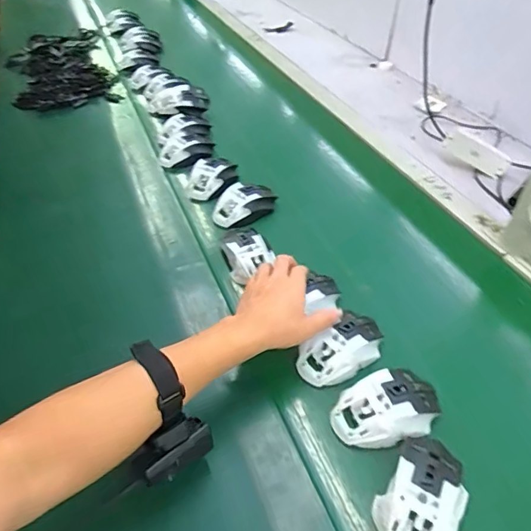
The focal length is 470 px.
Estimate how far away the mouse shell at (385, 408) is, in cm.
48.4
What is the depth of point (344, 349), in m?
0.525
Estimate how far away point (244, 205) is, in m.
0.745
